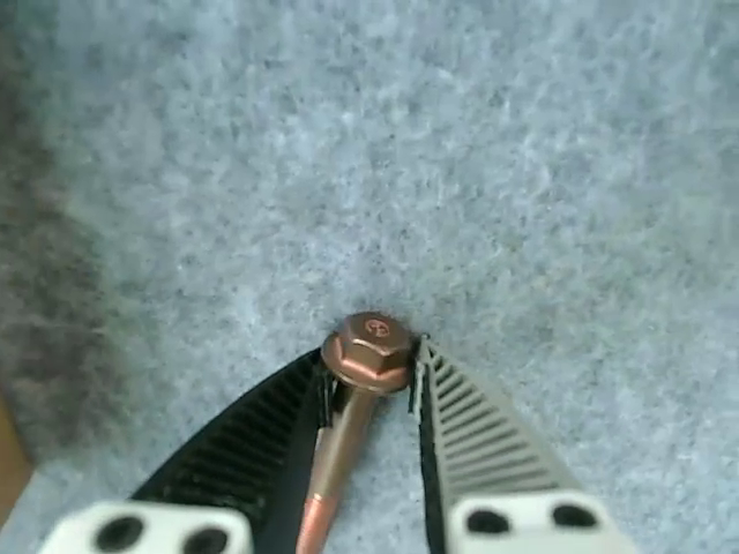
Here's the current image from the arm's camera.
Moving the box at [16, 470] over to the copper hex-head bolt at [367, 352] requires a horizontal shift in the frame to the right.
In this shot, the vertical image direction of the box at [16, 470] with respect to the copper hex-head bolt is down.
